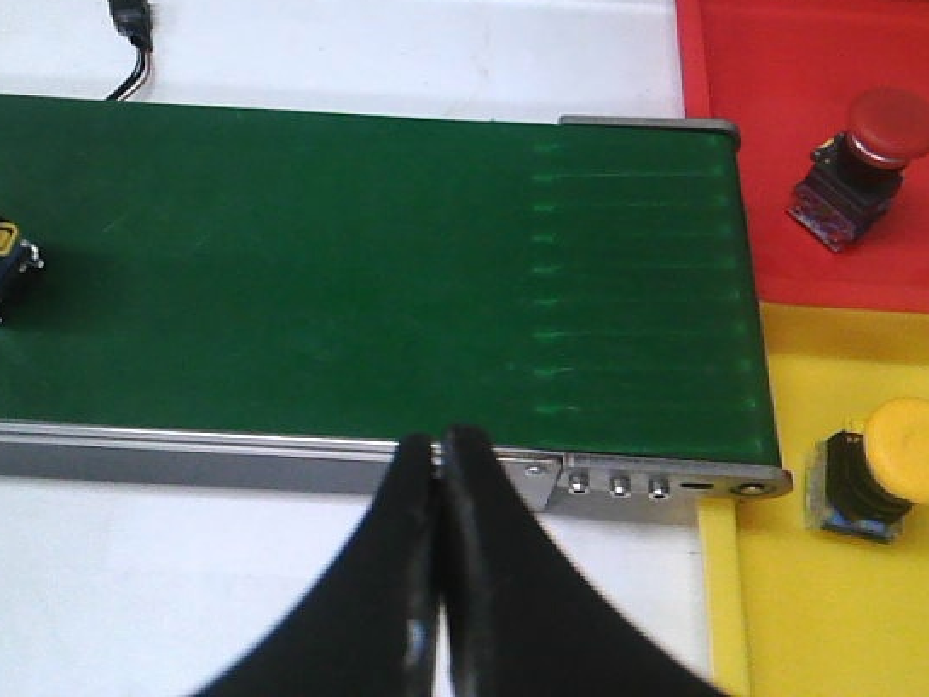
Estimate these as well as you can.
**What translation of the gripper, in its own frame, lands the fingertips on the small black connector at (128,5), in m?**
0.180 m left / 0.042 m up / 0.401 m forward

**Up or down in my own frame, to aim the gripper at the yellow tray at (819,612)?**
Down

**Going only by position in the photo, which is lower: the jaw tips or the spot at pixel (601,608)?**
The spot at pixel (601,608)

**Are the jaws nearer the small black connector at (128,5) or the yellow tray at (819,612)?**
The yellow tray

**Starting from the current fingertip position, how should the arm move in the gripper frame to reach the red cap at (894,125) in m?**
0.186 m right / 0.003 m up / 0.256 m forward

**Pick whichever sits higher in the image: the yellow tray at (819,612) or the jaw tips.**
The jaw tips

